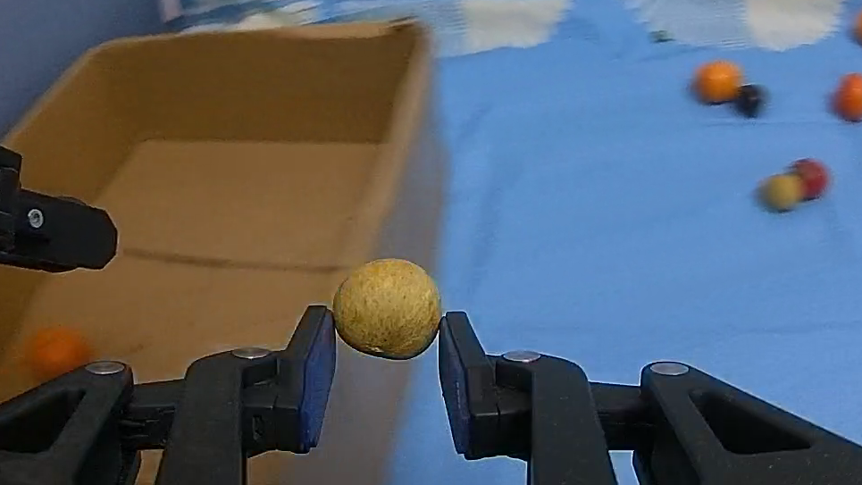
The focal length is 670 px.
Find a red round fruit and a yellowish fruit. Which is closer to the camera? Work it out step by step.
Red round fruit: pixel (814, 174), depth ≈ 40.7 cm
Yellowish fruit: pixel (387, 304), depth ≈ 13.5 cm
Comparison: 13.5 < 40.7
Closer: yellowish fruit
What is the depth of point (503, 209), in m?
0.471
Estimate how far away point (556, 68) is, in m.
0.588
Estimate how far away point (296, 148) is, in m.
0.523
